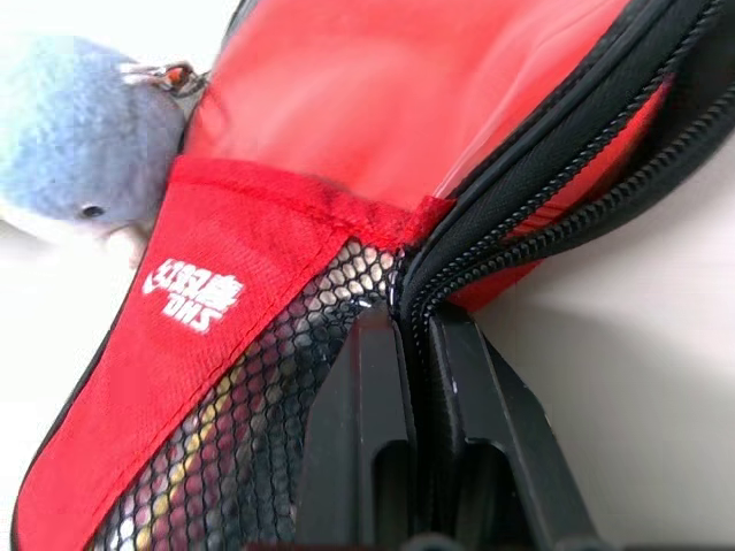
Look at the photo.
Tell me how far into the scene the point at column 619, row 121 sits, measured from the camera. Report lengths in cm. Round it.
7 cm
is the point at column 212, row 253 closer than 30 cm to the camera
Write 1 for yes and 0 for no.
1
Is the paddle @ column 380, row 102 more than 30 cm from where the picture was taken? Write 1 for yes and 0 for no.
0
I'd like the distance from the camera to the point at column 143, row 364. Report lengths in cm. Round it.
12 cm
